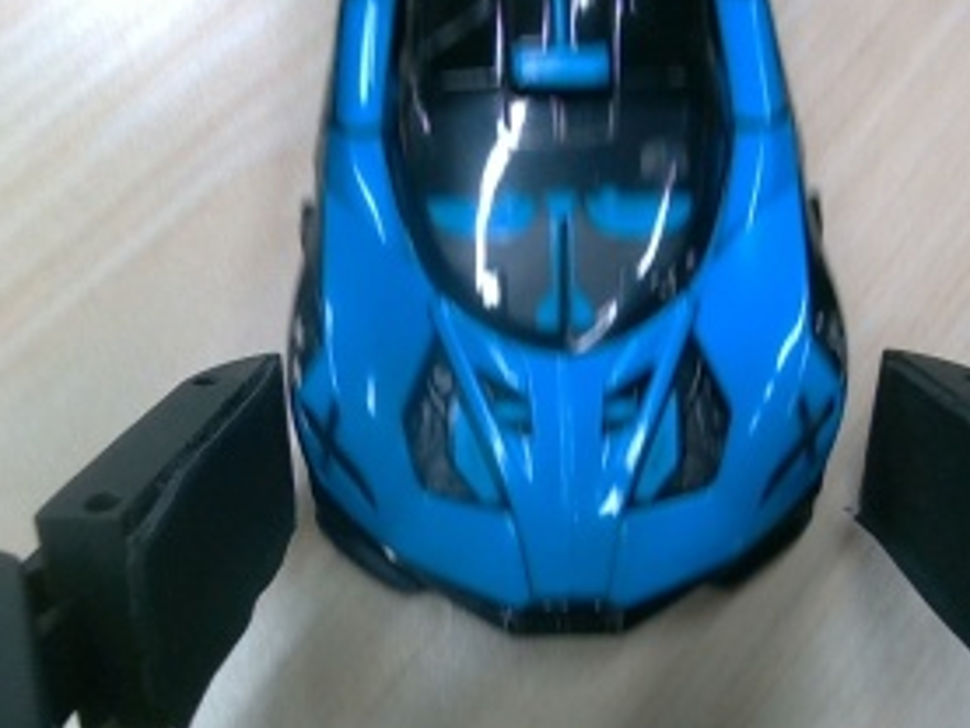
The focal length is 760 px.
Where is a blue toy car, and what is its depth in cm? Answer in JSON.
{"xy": [569, 344], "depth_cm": 8.1}
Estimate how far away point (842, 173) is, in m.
0.126
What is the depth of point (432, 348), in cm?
8.2
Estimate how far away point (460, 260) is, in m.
0.085
